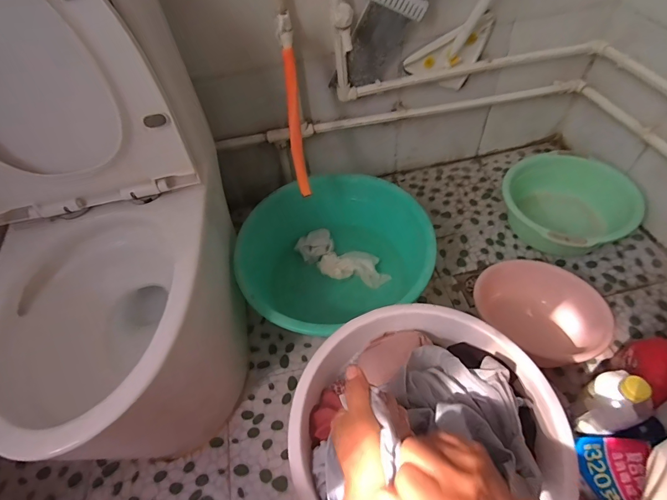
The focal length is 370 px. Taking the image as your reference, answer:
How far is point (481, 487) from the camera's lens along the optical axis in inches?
10.66

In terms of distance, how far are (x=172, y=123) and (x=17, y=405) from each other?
47.0 cm

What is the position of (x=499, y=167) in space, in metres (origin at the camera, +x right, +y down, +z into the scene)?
(0.514, -0.256, 1.140)

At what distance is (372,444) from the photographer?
321mm

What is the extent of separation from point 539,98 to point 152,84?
1002 mm

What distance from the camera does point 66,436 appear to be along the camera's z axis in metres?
0.468

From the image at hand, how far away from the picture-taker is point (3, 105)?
0.553m

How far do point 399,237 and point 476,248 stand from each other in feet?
0.799

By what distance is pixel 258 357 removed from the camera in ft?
2.860

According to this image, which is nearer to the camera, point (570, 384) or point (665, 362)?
point (665, 362)

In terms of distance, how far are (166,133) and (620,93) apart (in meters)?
1.031

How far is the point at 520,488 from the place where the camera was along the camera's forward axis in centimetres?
37.9

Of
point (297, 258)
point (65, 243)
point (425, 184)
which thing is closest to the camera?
point (65, 243)

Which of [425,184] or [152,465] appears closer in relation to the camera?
[152,465]

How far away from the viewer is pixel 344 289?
0.967m

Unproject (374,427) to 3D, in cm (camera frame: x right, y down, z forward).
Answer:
(3.7, 15.9, 33.2)

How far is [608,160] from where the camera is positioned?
100.8cm

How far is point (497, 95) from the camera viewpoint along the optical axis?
101.8 cm

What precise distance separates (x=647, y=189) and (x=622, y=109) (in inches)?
8.17

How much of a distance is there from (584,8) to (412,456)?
3.597ft

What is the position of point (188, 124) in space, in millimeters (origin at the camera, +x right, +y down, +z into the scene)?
(-266, -231, 678)

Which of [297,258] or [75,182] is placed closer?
[75,182]

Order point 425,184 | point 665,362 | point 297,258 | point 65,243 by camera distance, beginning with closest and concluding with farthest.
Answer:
point 665,362, point 65,243, point 297,258, point 425,184
